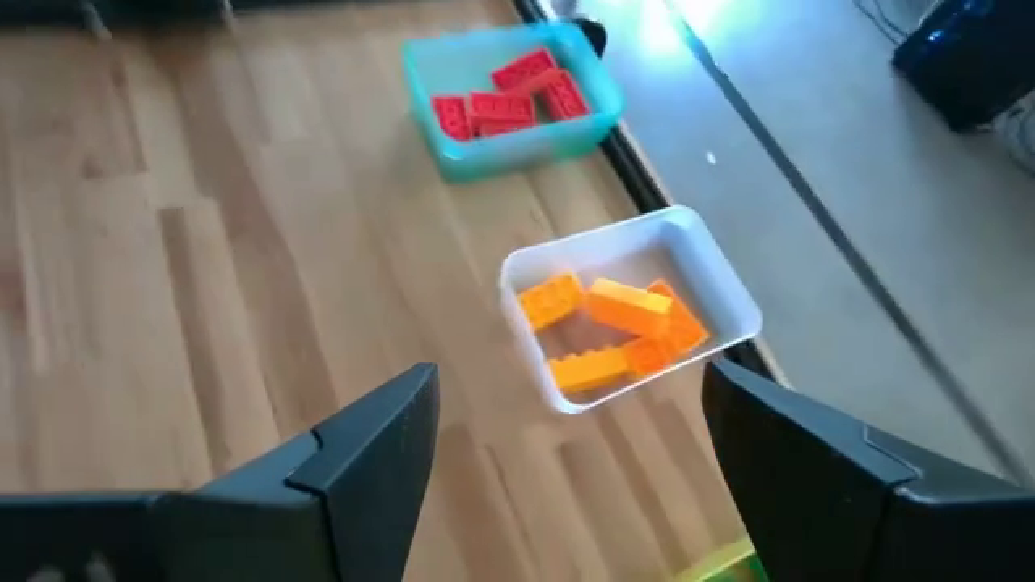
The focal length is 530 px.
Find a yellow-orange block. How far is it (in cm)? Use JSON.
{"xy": [584, 371], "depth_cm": 40.6}
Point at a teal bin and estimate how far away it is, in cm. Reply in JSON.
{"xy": [450, 62], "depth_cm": 50.1}
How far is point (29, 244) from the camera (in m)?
0.383
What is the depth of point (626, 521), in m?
0.393
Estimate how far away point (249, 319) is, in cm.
39.5
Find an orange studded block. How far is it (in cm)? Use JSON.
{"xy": [649, 353], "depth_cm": 43.0}
